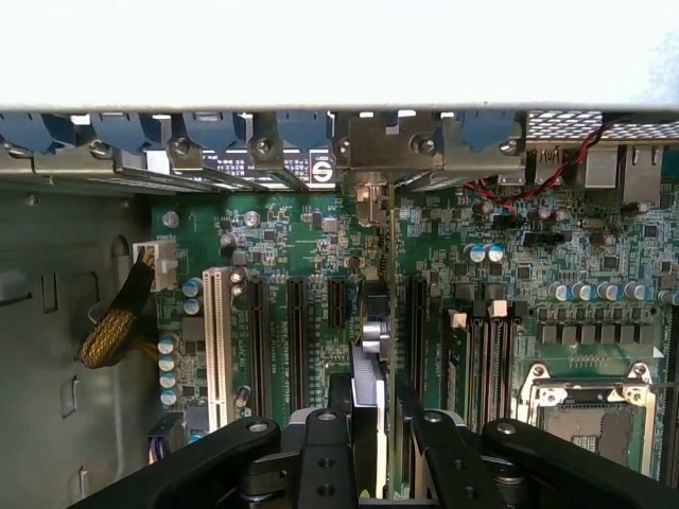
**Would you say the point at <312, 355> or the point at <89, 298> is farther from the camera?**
The point at <312, 355>

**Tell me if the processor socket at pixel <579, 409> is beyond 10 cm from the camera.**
Yes

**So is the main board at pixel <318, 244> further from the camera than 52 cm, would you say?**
No

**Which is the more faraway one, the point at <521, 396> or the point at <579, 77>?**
The point at <521, 396>

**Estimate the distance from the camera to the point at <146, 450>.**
21.8 cm

